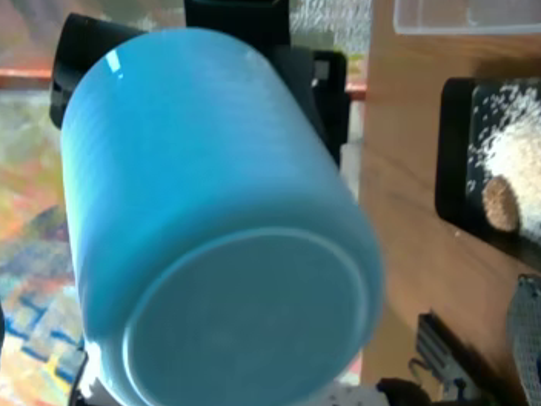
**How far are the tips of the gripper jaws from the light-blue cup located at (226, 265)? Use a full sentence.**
The distance from the fingertips to the light-blue cup located at (226, 265) is 0.8 in.

